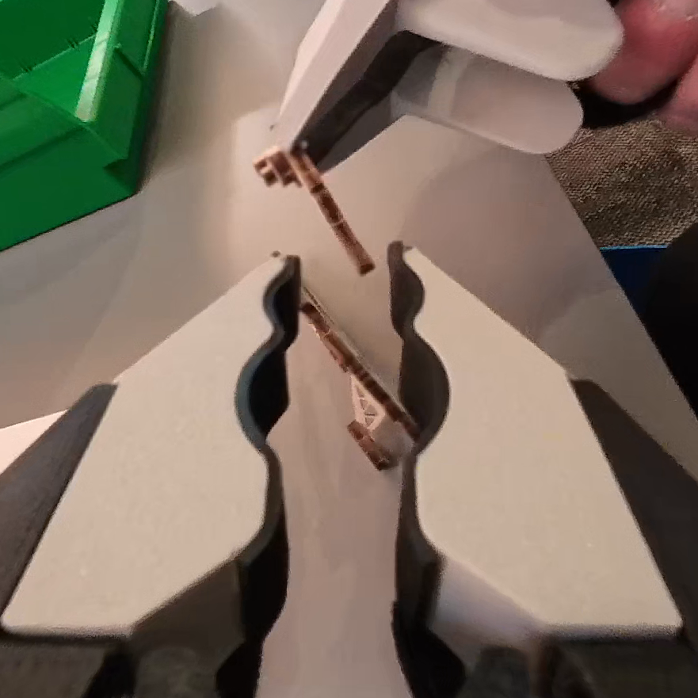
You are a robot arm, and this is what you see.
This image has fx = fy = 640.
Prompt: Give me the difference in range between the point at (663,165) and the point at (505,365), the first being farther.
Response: 884 mm

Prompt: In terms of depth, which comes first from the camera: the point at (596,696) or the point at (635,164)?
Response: the point at (596,696)

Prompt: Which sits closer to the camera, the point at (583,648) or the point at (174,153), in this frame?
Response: the point at (583,648)

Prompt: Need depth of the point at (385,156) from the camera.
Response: 269 mm

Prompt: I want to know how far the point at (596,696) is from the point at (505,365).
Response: 48 mm

